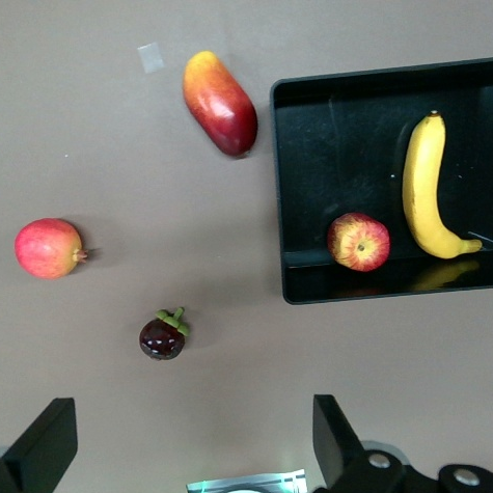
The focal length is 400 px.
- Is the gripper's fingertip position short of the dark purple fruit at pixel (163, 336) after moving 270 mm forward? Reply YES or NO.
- YES
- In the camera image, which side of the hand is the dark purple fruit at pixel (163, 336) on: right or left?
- left
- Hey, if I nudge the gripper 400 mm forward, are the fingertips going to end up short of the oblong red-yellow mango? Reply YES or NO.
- NO
